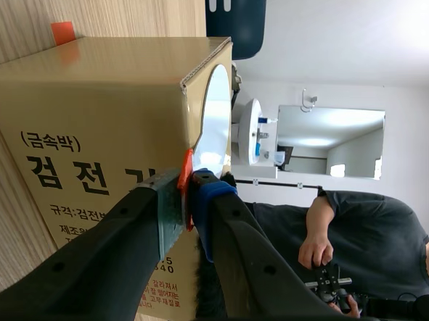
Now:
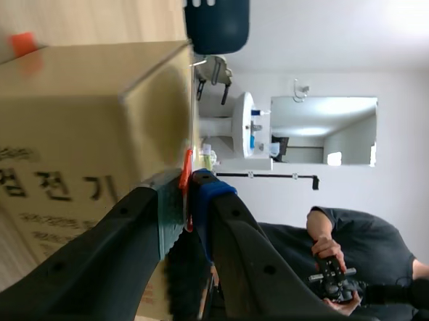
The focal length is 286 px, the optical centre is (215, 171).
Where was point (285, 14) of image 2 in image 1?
[298, 24]
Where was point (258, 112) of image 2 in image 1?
[265, 120]
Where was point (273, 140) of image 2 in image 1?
[278, 149]
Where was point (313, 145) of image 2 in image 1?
[316, 156]
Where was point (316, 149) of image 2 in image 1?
[319, 160]
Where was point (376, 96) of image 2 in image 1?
[384, 110]
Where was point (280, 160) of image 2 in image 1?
[284, 169]
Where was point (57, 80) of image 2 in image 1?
[107, 68]
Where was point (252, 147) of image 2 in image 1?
[257, 154]
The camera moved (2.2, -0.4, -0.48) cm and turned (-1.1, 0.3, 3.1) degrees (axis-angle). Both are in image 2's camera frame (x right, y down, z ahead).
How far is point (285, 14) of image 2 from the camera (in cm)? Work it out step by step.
Match in image 1: (298, 24)
Lens distortion: small
Without the rotation = (298, 24) rotated by (1.1, -0.3, -3.1) degrees = (289, 13)
Shift in x = 289 - 285 = 4 px, too small to triangulate
Depth by eye ≈ 192.5 cm
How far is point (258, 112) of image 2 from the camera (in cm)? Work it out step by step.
Match in image 1: (265, 120)
Lens distortion: small
Without the rotation = (265, 120) rotated by (1.1, -0.3, -3.1) degrees = (261, 112)
Shift in x = 261 - 258 = 3 px, too small to triangulate
Depth by eye ≈ 268.8 cm
